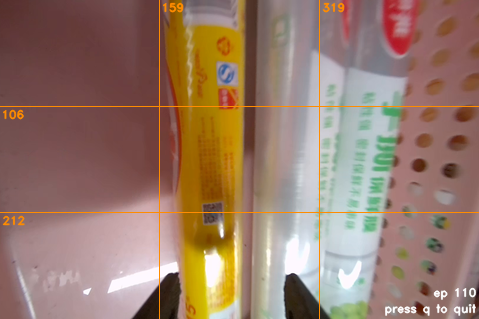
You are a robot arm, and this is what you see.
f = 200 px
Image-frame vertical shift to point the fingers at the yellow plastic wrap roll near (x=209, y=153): up
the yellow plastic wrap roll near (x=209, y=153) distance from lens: 9 cm
